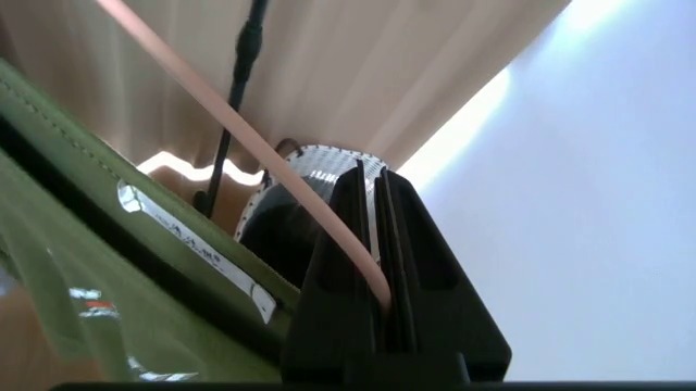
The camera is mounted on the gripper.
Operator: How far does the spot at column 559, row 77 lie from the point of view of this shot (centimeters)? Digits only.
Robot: 82.4
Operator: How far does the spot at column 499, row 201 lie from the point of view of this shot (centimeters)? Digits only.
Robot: 95.1
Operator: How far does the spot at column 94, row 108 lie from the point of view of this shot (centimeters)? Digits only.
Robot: 83.7
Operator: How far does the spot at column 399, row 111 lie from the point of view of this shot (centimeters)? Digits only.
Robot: 108.4
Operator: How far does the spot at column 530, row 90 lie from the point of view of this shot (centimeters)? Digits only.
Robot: 88.4
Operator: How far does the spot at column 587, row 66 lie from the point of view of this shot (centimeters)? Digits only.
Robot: 77.6
